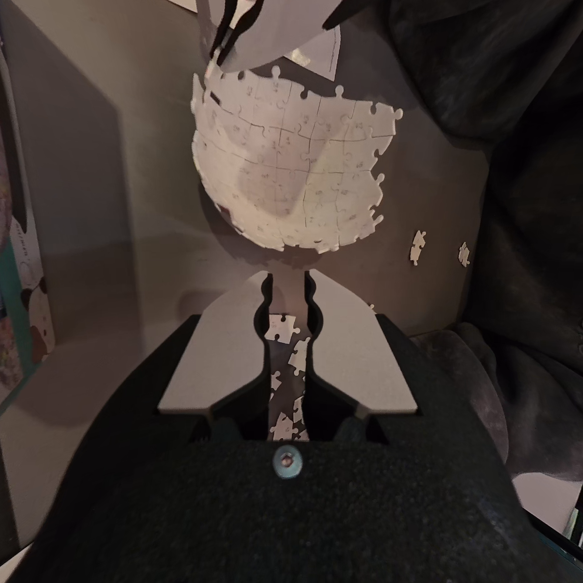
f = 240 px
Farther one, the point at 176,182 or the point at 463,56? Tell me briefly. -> I think the point at 463,56.
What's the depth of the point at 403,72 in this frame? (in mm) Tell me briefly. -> Depth: 269 mm.
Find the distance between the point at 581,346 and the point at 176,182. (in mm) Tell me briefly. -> The distance is about 463 mm.
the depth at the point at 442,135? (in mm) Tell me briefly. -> Somewhere near 323 mm.
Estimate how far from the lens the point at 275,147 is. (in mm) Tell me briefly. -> Depth: 195 mm.
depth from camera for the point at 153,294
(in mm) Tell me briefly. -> 180 mm, roughly.
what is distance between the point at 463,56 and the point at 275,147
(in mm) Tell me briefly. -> roughly 235 mm
